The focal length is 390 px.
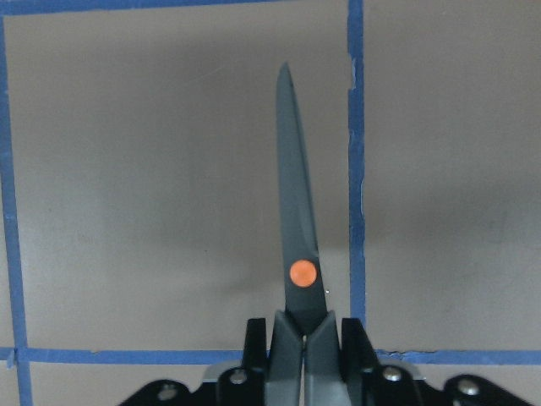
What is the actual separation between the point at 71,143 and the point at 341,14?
0.198 m

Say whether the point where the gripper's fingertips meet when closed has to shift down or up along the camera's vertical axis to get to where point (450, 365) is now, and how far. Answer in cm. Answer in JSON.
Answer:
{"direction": "down", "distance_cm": 5.1}

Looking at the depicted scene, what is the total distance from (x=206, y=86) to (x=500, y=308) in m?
0.242

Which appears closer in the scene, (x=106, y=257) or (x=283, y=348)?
(x=283, y=348)

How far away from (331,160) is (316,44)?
7.5 centimetres

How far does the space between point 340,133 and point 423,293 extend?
11.9cm

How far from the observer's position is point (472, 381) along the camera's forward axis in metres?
0.105

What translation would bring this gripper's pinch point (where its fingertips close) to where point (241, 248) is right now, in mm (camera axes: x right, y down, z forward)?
(-34, -28, 103)

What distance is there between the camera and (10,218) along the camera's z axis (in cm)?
27.2

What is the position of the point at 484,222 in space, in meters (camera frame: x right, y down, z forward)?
(0.136, 0.013, 0.252)

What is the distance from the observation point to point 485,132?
0.815 feet

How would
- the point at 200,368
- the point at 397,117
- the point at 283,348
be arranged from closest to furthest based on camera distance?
1. the point at 283,348
2. the point at 397,117
3. the point at 200,368

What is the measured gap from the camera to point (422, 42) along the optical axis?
0.247 m

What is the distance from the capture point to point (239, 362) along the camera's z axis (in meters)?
0.123

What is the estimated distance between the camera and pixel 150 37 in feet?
0.843

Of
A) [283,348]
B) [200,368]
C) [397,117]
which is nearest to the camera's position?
[283,348]

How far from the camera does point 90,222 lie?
269 millimetres

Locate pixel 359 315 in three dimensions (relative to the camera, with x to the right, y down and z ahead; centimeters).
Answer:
(5.7, 7.6, 26.2)

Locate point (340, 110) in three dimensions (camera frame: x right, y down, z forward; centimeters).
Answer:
(4.3, -5.9, 25.3)

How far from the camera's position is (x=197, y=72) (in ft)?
0.842

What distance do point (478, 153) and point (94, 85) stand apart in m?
0.256

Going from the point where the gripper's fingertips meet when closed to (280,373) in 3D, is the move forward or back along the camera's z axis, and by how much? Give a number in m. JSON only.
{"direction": "back", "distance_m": 0.023}

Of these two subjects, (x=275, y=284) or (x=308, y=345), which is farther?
(x=275, y=284)

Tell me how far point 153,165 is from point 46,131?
3.06 inches

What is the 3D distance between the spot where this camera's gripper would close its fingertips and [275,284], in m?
0.104

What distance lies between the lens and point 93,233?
26.9 centimetres
